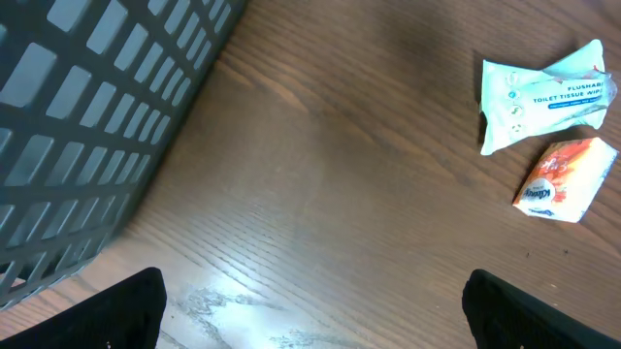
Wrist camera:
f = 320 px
Question: Up or down in the image: which way must the orange-and-white packet move to reach the grey basket at column 107, row 61?
1. up
2. down
Answer: 1

Question: In this image, would the orange-and-white packet be right or left of the grey basket at column 107, row 61?
1. right
2. left
Answer: 1

Question: Tell me: is the orange-and-white packet closer to or farther from the camera than the grey basket at column 107, row 61?
1. closer
2. farther
Answer: 2

